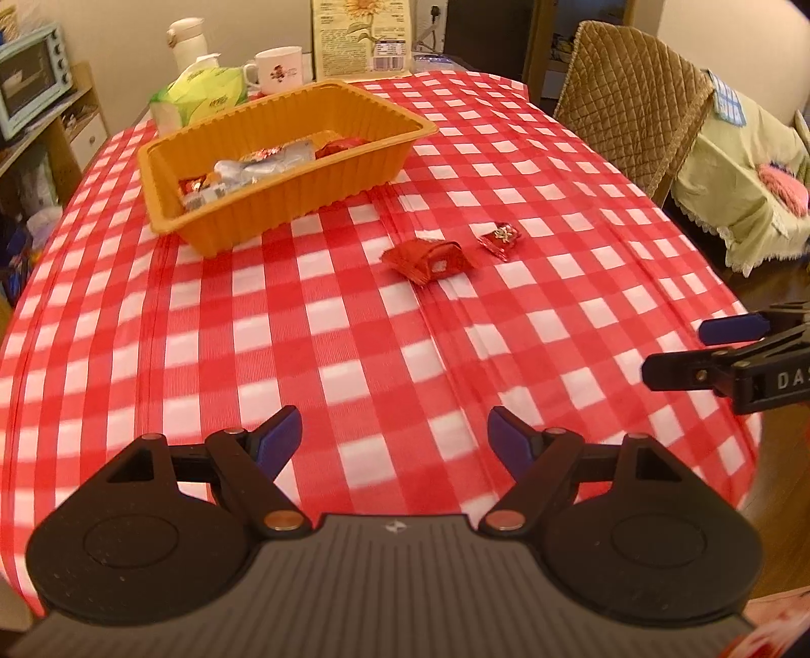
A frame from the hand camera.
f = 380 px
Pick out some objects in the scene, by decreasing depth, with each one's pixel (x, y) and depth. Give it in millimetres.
brown quilted chair: [640, 105]; 675 mm
yellow sunflower package: [354, 40]; 563 mm
white mug: [280, 69]; 518 mm
white thermos: [186, 37]; 442 mm
orange plastic basket: [323, 112]; 439 mm
green tissue pack: [198, 94]; 429 mm
red snack packet: [335, 146]; 371 mm
red snack packet: [187, 186]; 346 mm
red wrapped candy: [190, 186]; 345 mm
red snack packet: [501, 241]; 311 mm
red snack packet: [422, 261]; 272 mm

